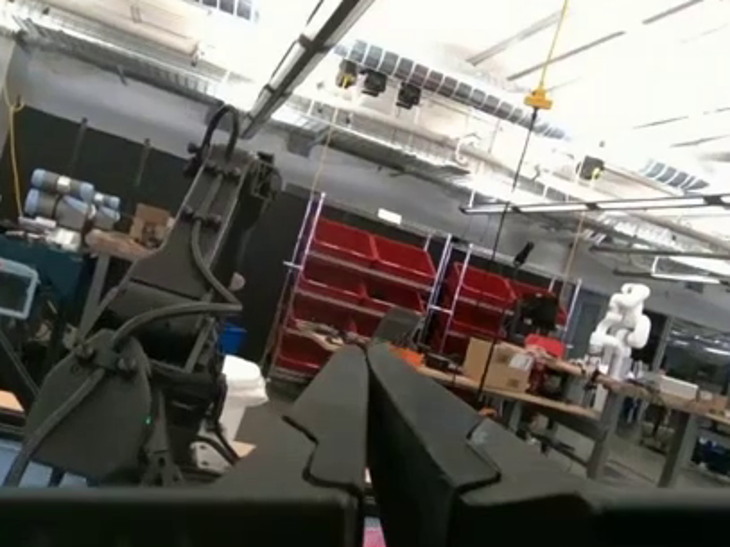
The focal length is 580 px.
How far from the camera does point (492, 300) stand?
172.04 inches

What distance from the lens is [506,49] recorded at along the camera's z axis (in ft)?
12.461

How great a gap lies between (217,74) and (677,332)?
13.814ft

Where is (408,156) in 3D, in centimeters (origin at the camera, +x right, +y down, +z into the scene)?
(33.4, -94.5, 473.2)

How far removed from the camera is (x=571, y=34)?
11.517 ft

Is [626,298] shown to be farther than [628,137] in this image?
No

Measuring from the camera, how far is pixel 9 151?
3414mm

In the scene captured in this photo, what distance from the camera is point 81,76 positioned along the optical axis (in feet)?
13.413

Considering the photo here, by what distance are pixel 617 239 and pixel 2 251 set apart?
15.191 feet

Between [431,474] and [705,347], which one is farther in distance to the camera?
[705,347]

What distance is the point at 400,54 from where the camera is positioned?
152.91 inches

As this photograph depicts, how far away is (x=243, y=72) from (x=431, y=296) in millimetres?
2141

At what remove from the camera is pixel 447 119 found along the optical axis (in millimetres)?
4620

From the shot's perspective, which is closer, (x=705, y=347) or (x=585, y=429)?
(x=585, y=429)

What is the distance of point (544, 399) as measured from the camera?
340.0cm

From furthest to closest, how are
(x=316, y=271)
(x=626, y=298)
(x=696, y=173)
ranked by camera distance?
(x=696, y=173) → (x=316, y=271) → (x=626, y=298)

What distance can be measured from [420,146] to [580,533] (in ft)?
15.697

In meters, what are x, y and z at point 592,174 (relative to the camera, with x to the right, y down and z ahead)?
(1.746, -0.766, 4.658)

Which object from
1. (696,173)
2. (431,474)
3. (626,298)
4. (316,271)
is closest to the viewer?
(431,474)

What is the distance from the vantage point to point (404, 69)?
4.014m

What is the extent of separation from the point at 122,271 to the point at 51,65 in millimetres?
2337

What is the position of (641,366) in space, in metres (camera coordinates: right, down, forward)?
(1.636, 0.557, 3.632)

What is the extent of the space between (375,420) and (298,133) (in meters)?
4.696
